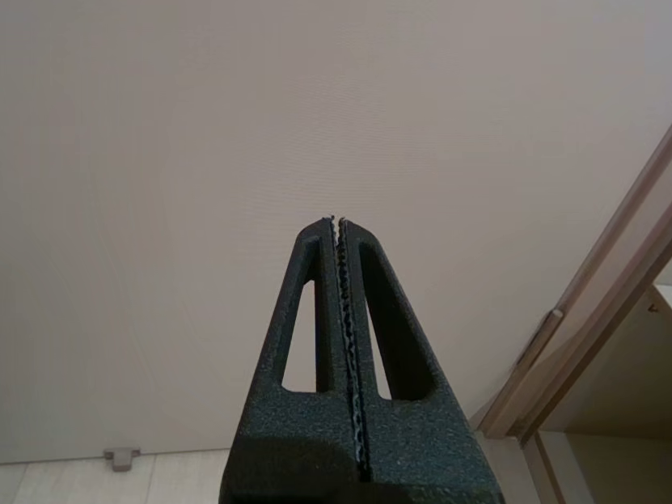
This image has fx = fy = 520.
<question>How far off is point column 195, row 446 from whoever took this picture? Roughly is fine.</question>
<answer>About 31 in from the camera.</answer>
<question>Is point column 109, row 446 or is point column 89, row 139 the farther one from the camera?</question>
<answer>Looks like point column 109, row 446.</answer>
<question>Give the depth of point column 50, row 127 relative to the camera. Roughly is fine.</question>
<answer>Looks like 16 in.</answer>
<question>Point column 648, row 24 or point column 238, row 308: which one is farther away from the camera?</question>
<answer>It would be point column 238, row 308.</answer>
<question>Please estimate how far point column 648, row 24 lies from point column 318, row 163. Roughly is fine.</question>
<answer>About 12 in, straight-line.</answer>
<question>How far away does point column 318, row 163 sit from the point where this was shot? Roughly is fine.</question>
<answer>The camera is 20 in from point column 318, row 163.</answer>
